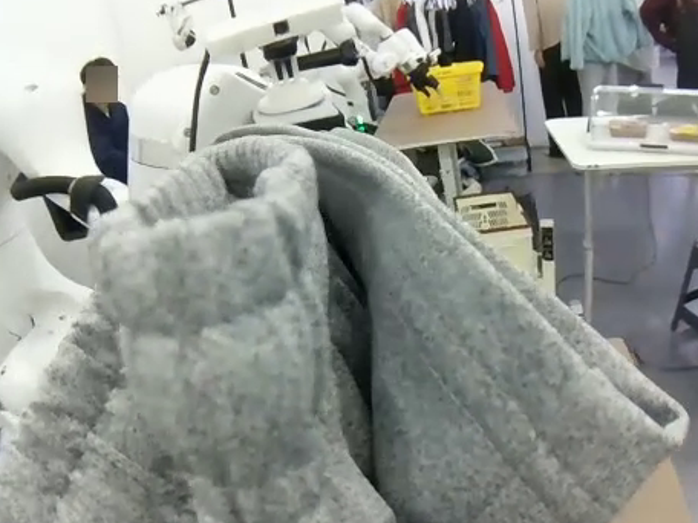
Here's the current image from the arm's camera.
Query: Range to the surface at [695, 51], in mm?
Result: About 2825 mm.
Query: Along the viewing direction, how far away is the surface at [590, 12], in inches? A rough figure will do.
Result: Somewhere near 121 in.
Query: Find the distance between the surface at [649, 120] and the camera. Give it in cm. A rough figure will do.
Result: Close to 160 cm.
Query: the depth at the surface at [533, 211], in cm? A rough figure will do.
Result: I'd estimate 216 cm.
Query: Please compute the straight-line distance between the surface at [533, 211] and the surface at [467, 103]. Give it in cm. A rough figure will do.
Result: That's roughly 61 cm.
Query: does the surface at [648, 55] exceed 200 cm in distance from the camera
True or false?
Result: True
